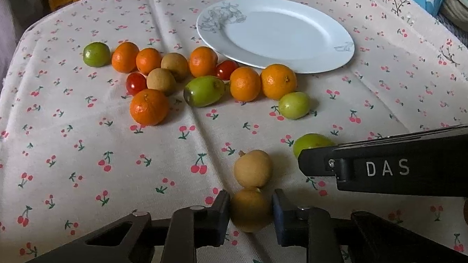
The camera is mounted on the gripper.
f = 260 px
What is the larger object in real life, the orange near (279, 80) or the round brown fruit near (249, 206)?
orange
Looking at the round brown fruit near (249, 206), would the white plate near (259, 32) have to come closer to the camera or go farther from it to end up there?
closer
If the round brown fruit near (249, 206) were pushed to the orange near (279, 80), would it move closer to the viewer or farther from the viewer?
farther
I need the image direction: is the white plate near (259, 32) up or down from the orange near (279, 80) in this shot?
up
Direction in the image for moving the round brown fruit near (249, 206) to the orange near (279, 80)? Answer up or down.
up
